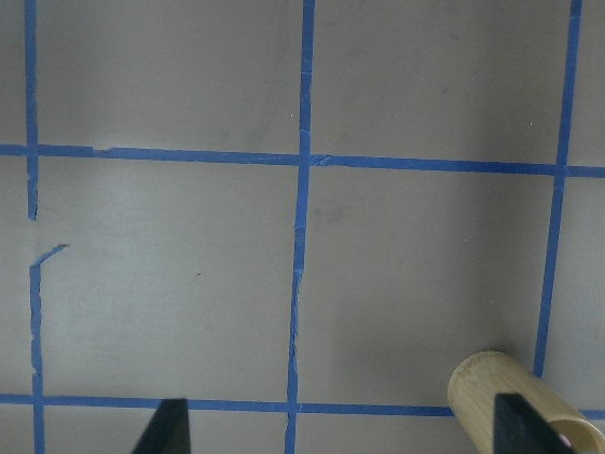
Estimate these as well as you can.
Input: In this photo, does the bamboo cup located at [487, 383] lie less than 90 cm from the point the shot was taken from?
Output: yes
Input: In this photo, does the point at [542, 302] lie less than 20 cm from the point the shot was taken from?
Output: no
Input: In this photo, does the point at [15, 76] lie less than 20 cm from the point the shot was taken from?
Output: no
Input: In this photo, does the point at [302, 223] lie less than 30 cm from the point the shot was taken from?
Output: no
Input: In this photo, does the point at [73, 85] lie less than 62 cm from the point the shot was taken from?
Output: yes
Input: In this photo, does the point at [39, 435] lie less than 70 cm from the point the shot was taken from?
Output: yes
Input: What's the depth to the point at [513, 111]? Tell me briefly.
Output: The camera is separated from the point at [513, 111] by 45 cm.
